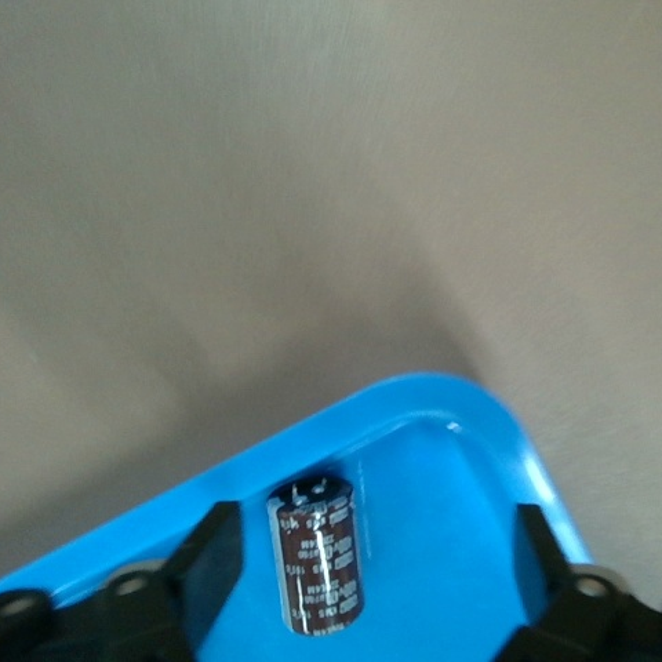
Q1. How does the arm need to move the fingertips, in the gripper frame, to reach the dark electrolytic capacitor at pixel (313,509)? [mm]
A1. The dark electrolytic capacitor at pixel (313,509) is 22 mm left, 5 mm up and 11 mm forward.

